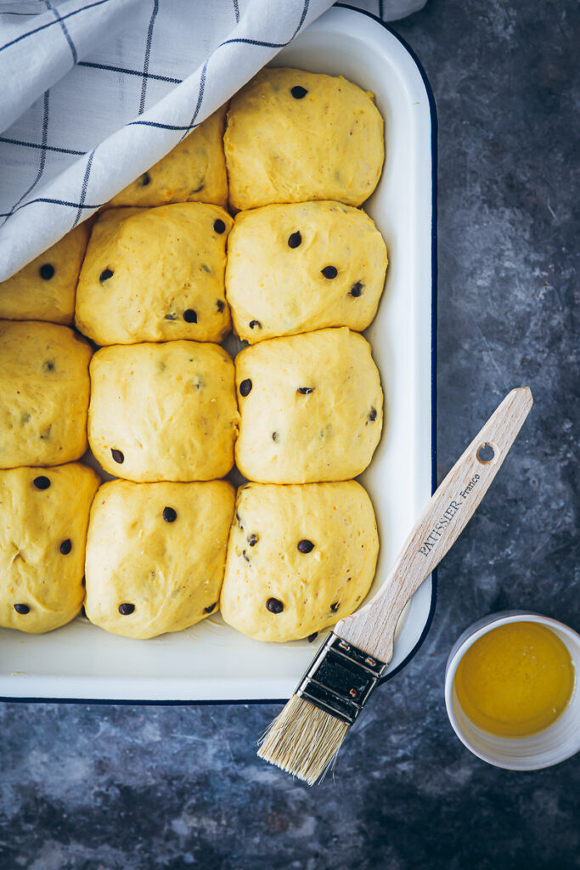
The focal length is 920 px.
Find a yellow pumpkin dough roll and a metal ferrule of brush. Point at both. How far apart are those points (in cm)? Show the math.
Yellow pumpkin dough roll: pixel (156, 555), depth: about 43.7 cm
Metal ferrule of brush: pixel (340, 679), depth: about 41.9 cm
Difference across the image: about 10.2 cm
Depth difference = 43.7 - 41.9 = 1.8 cm
Total distance = sqrt(difference across the image^2 + depth difference^2) = sqrt(10.2^2 + 1.8^2) = 10.4 cm
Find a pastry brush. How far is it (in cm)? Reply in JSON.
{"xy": [380, 617], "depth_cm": 42.0}
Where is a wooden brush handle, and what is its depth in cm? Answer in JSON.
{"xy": [437, 528], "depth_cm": 41.9}
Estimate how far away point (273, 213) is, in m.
0.44
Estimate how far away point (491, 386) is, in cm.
51.4
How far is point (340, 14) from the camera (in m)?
0.43
